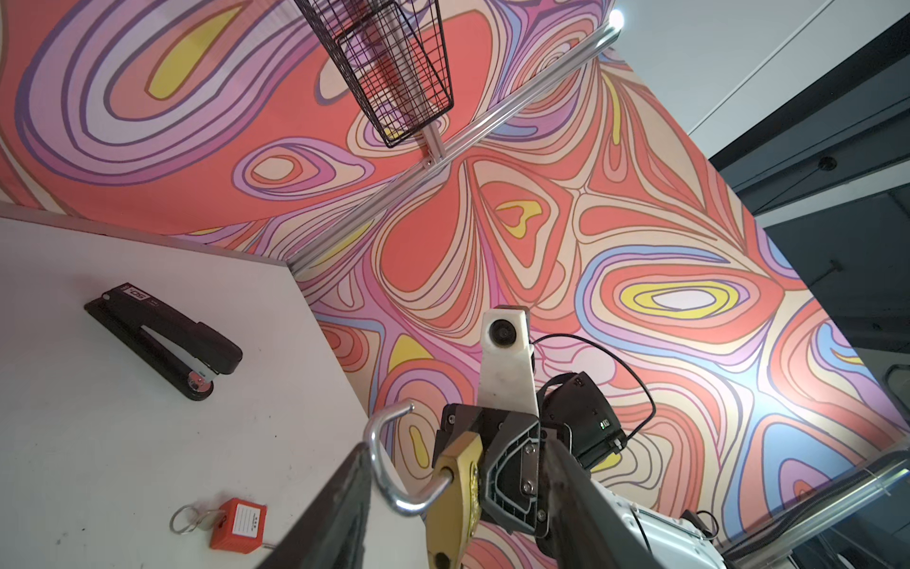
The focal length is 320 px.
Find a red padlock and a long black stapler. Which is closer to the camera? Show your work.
Red padlock: pixel (238, 530), depth ≈ 33.8 cm
Long black stapler: pixel (187, 352), depth ≈ 41.1 cm
Comparison: 33.8 < 41.1
Closer to the camera: red padlock
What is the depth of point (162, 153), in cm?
41.4
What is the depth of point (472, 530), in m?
0.150
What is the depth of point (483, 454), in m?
0.177
